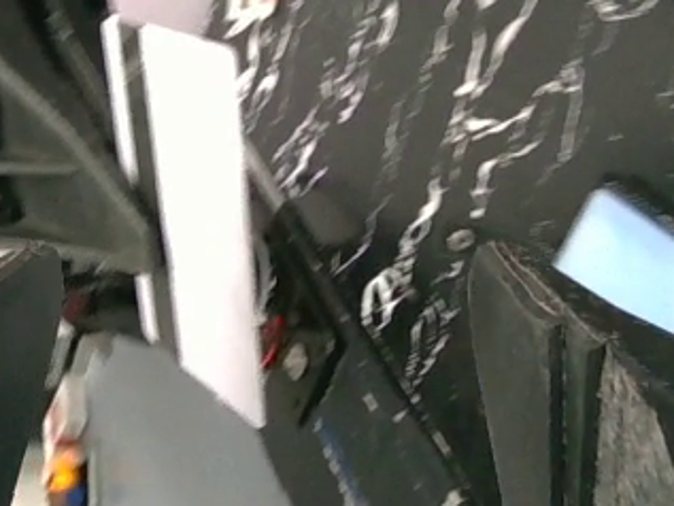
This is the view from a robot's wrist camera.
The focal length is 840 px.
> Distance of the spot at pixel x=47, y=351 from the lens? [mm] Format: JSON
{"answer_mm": 138}
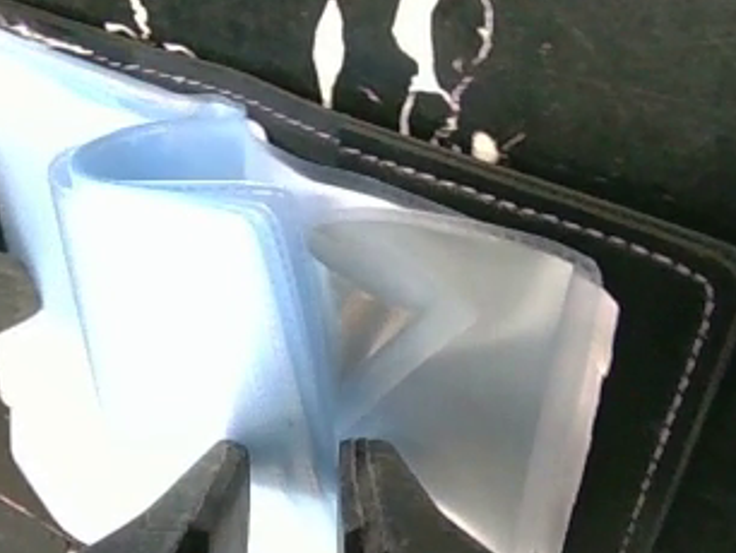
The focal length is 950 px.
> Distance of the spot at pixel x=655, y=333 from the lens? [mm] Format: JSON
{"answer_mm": 122}
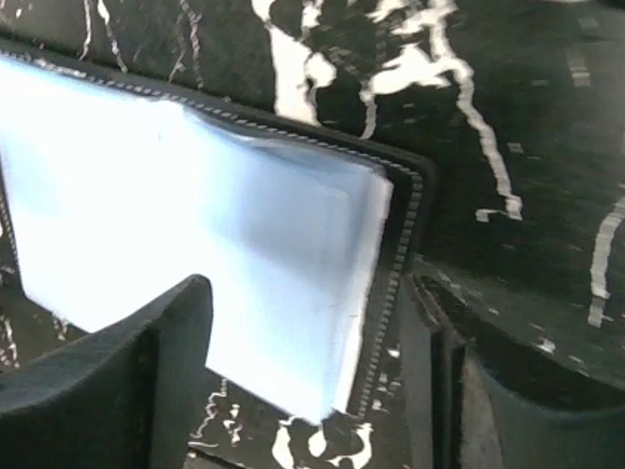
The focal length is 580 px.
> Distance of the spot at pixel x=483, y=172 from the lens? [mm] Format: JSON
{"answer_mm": 149}
